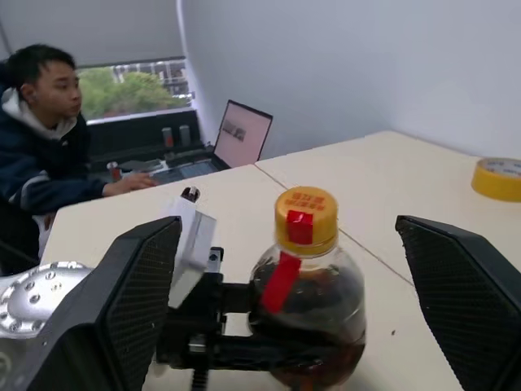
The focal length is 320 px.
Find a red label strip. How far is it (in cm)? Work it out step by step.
Pixel: (283, 282)
Endpoints: (270, 279), (290, 288)
Span in pixels = sqrt((290 - 270)^2 + (288 - 279)^2) = 22 px
Physical span: about 1.1 cm
Distance = focal length * physical span / span in pixels = 320 * 1.1 / 22 = 16.0 cm
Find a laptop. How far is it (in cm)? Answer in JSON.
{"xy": [232, 138], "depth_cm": 103.0}
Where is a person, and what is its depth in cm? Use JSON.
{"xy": [41, 138], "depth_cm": 96.2}
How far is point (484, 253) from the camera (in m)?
0.07
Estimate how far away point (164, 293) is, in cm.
8.6
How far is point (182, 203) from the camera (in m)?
0.16
